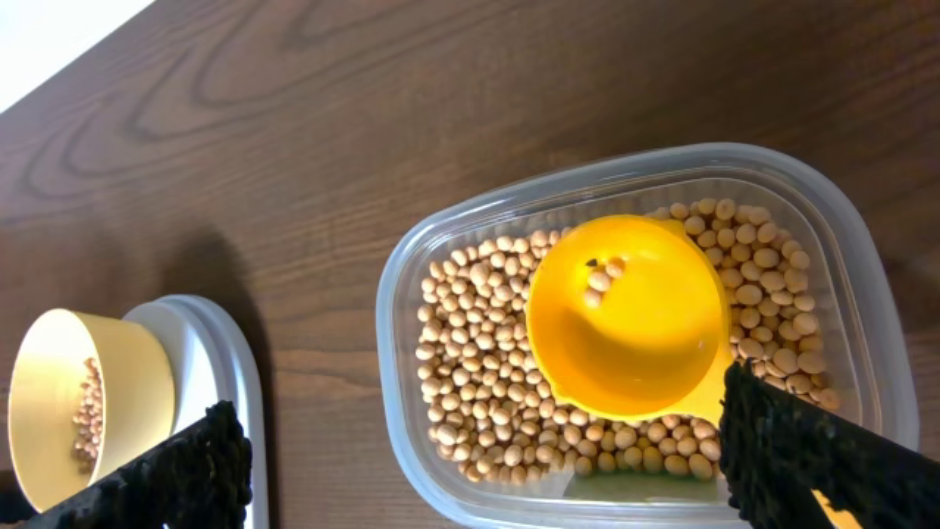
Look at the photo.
Wider than 1 inch? I mean the scoop. Answer yes or no.
Answer: yes
